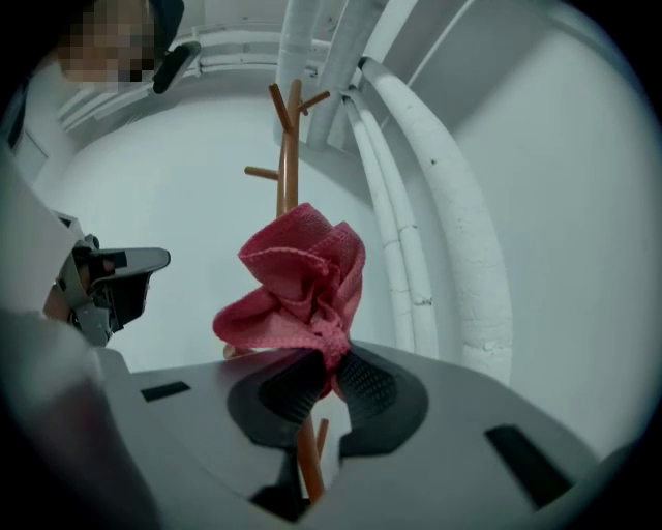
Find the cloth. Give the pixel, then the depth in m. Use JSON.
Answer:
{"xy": [301, 276], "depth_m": 0.098}

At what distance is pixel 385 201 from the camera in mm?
370

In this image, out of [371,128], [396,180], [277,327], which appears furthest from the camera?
[371,128]

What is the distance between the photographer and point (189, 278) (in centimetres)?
45.2

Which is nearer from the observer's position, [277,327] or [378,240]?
[277,327]

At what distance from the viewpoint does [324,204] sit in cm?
70.0

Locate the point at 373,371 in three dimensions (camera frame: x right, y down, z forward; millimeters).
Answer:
(20, 52, 66)

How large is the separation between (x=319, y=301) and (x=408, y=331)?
0.949ft

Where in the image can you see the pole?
[290, 155]

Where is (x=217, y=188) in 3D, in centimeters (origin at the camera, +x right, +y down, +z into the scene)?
(-50.7, -33.4, 55.5)

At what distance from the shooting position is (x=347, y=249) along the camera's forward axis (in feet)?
0.346

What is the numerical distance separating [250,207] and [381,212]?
52.3 centimetres

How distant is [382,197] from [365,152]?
7.37 inches

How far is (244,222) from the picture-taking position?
22.36 inches

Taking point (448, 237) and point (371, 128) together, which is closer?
point (448, 237)

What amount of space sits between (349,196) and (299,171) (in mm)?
280

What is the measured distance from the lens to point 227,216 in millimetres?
547

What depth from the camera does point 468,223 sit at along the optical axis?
18.5 cm

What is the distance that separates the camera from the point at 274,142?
27.18 inches
